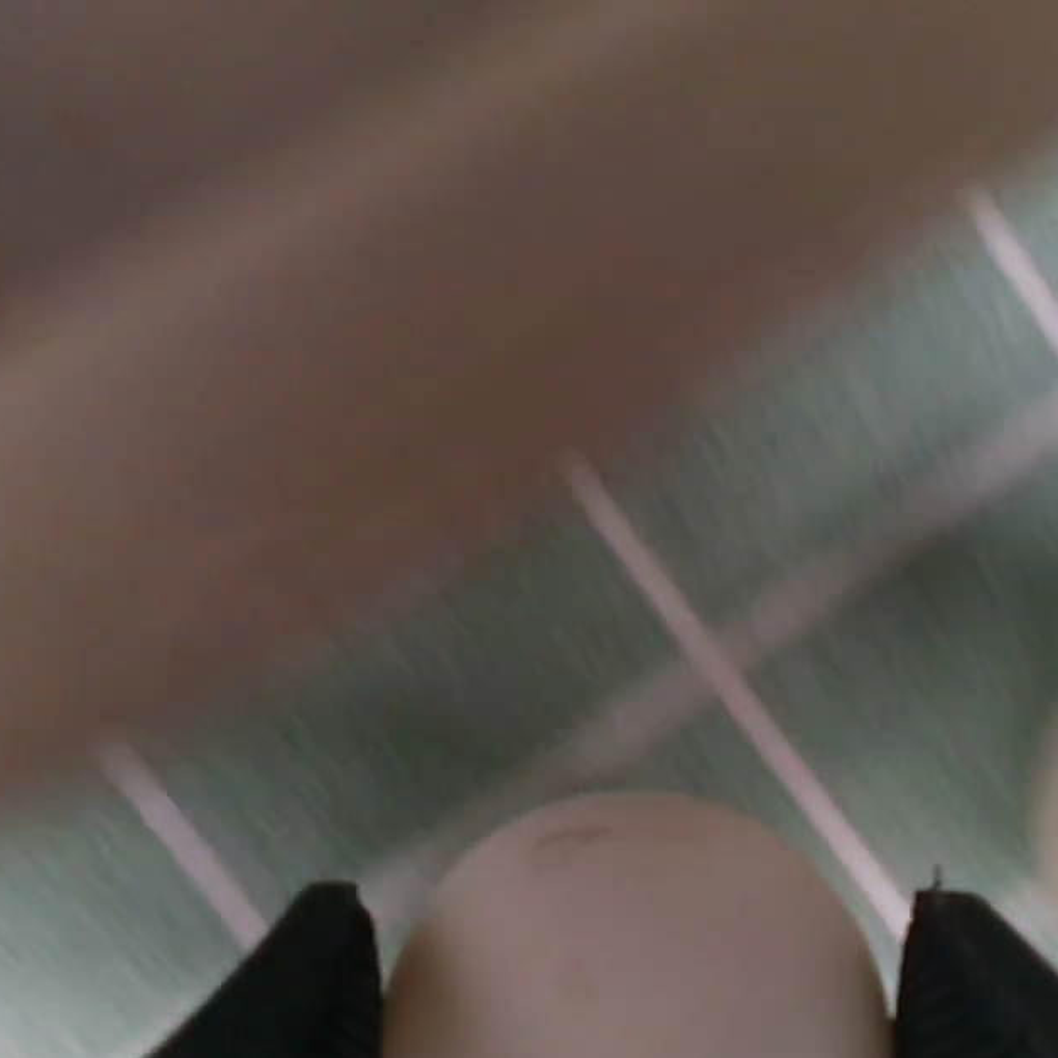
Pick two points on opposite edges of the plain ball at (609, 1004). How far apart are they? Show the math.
Physical span ≈ 3.5 cm
Edge pixels: (387, 1004), (883, 1004)
Span in the image = 883 - 387 = 496 px
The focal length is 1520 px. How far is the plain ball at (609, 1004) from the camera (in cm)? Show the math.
Depth = focal length * physical span / span in the image = 1520 * 3.5 / 496 = 10.7 cm
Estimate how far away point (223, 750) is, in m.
0.14
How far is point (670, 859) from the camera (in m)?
0.11
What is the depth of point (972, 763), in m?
0.15
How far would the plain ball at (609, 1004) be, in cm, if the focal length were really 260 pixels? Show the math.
Depth = focal length * physical span / span in the image = 260 * 3.5 / 496 = 1.8 cm
